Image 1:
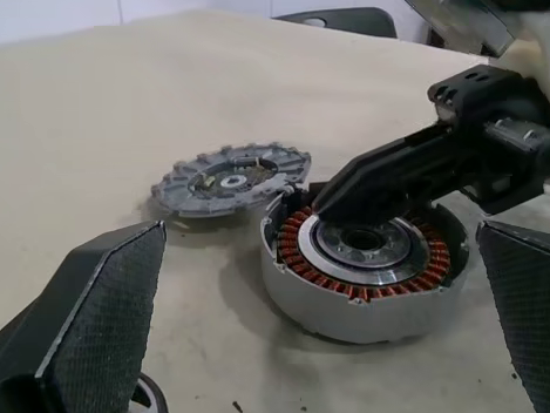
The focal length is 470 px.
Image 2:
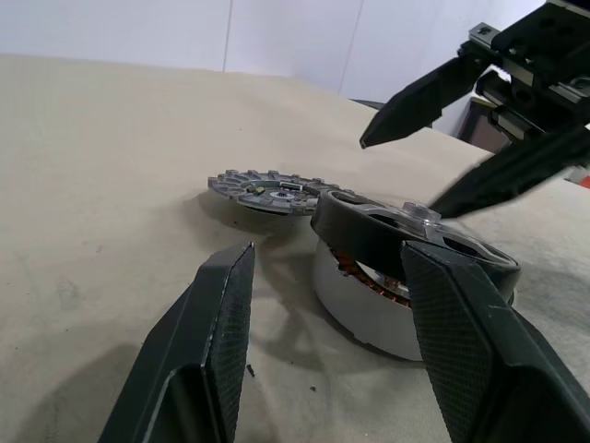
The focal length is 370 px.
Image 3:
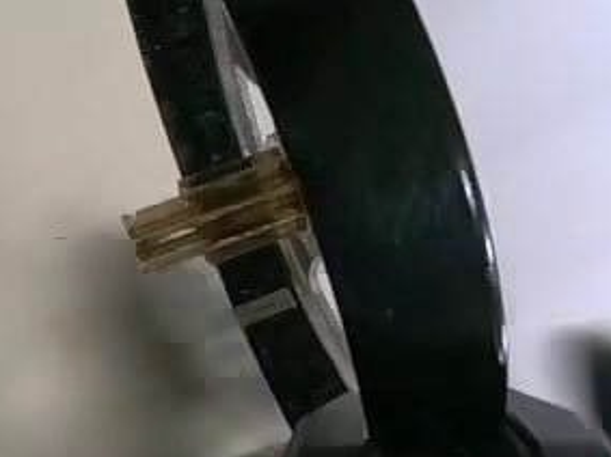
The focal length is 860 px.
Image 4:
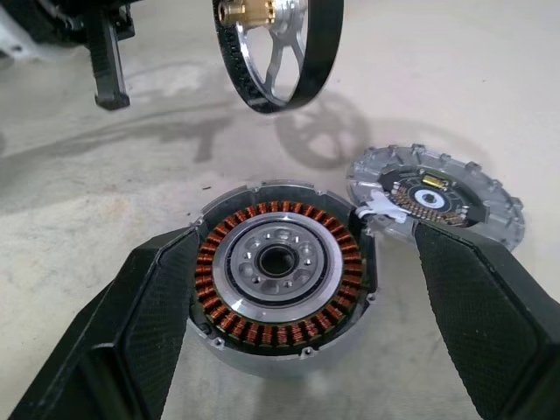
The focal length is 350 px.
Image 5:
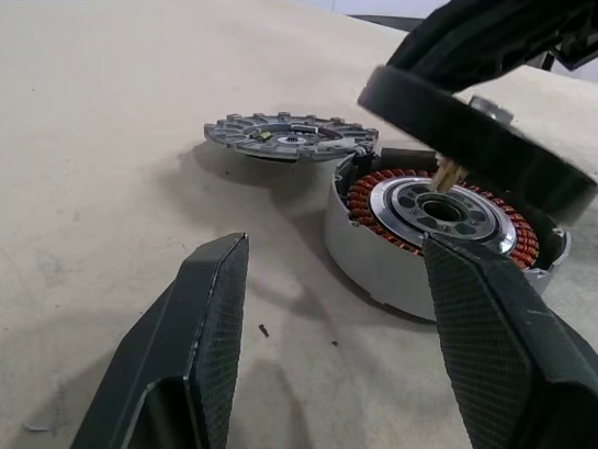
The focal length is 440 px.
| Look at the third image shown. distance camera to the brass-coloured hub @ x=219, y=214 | 11.6 cm |
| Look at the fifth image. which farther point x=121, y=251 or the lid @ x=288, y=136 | the lid @ x=288, y=136 |
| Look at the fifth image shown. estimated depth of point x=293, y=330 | 14.5 cm |
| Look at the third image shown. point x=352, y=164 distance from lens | 7.3 cm |
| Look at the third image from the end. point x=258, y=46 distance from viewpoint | 7.5 cm |
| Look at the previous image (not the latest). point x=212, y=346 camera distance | 10.7 cm |
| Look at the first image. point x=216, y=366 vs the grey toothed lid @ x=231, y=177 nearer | point x=216, y=366 |
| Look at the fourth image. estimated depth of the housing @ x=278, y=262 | 13.4 cm |
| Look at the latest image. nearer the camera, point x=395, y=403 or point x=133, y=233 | point x=395, y=403 |
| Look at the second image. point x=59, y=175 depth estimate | 23.2 cm |
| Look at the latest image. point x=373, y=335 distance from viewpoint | 14.9 cm |
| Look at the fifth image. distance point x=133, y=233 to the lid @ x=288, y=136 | 10.2 cm |
